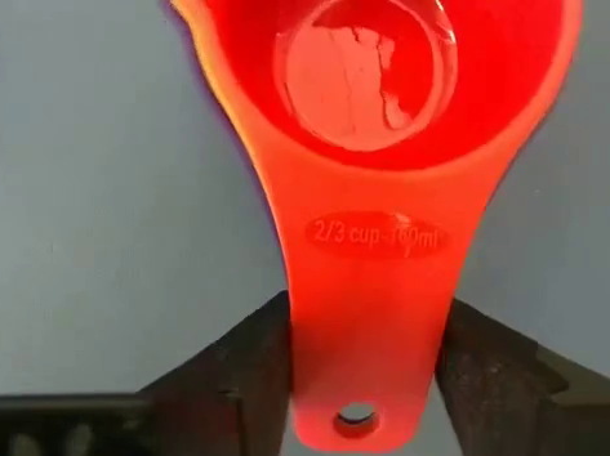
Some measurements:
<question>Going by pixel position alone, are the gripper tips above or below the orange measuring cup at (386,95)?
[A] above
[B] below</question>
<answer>[B]</answer>
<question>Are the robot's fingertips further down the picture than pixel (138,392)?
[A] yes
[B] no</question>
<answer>[B]</answer>
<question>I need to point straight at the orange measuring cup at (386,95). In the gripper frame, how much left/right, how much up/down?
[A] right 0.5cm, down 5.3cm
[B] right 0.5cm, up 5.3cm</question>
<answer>[B]</answer>
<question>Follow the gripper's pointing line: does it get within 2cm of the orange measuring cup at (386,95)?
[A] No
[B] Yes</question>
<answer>[A]</answer>
